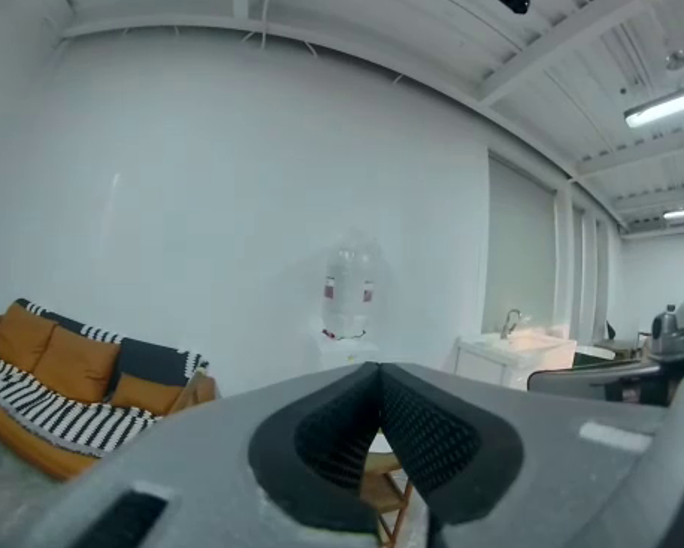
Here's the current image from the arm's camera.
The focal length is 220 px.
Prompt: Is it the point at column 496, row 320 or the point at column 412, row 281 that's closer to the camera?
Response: the point at column 412, row 281

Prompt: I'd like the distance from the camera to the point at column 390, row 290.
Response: about 4.5 feet

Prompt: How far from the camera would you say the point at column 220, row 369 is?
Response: about 3.9 feet

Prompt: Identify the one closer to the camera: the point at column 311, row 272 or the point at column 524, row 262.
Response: the point at column 311, row 272

